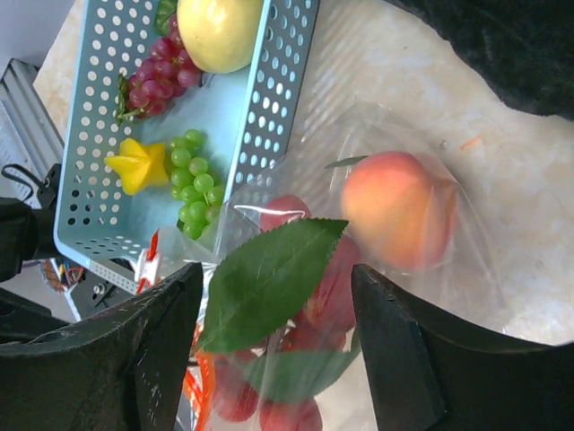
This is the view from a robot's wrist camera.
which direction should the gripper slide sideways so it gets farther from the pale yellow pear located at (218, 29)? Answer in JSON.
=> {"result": "right"}
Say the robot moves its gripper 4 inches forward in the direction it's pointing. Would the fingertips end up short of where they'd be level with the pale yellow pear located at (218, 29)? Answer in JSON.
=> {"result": true}
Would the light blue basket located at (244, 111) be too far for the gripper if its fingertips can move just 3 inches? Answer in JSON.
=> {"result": true}
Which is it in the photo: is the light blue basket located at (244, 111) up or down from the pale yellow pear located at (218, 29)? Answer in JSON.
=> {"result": "down"}
